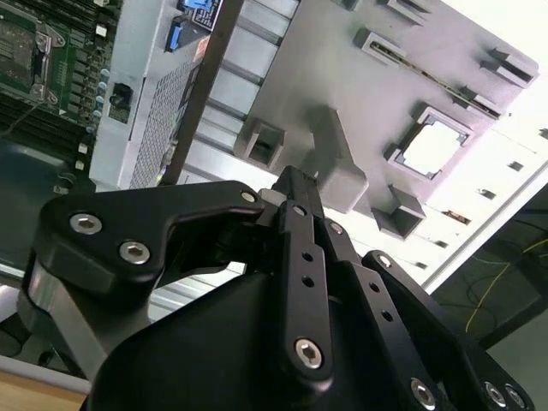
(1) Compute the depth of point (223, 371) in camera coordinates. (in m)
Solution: Estimated at 0.060 meters.
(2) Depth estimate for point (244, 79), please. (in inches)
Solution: Depth: 12.7 inches.
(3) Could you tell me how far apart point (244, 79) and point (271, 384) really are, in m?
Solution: 0.304 meters
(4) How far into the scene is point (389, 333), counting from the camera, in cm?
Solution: Somewhere near 7.6 centimeters.
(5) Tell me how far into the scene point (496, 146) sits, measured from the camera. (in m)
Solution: Roughly 0.348 meters.
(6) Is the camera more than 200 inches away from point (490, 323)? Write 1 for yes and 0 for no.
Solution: 0
